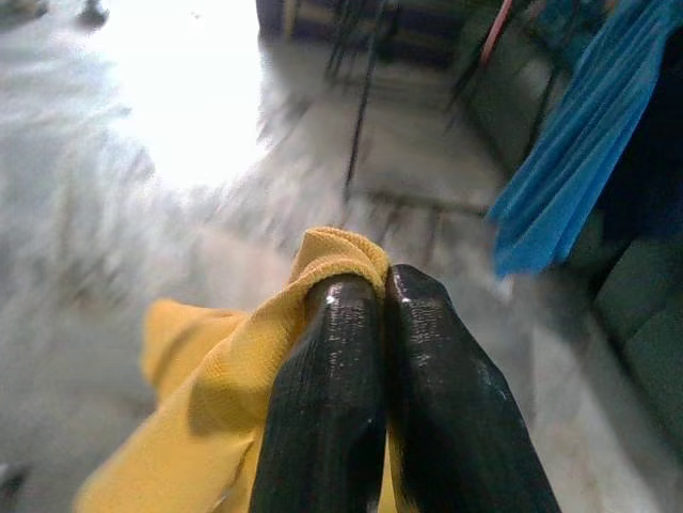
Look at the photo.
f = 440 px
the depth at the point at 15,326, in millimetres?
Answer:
828
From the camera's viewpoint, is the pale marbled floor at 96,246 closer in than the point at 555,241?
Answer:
Nope.
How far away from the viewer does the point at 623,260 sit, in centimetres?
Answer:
106.8
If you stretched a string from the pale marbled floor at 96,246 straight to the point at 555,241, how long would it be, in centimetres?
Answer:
95.0
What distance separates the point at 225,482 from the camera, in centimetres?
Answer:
10.8
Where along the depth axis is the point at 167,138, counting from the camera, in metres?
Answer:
1.270
